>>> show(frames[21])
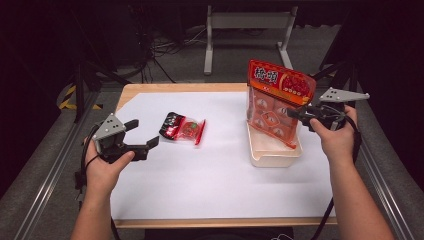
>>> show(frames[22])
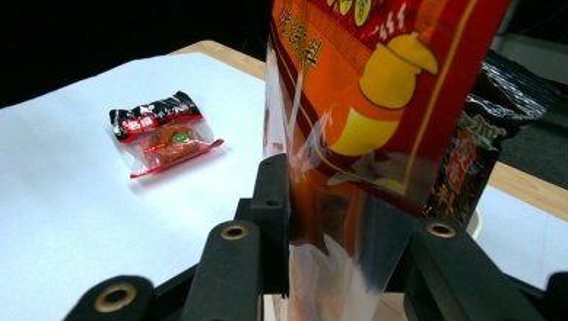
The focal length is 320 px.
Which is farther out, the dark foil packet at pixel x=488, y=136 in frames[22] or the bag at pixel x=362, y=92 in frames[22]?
The dark foil packet.
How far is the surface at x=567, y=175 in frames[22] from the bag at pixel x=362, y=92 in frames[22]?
164.2 cm.
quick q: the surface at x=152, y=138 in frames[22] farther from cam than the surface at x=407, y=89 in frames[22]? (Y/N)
Y.
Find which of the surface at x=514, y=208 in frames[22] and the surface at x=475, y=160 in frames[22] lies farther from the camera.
The surface at x=514, y=208 in frames[22].
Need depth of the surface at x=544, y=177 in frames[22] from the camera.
123.8 cm.
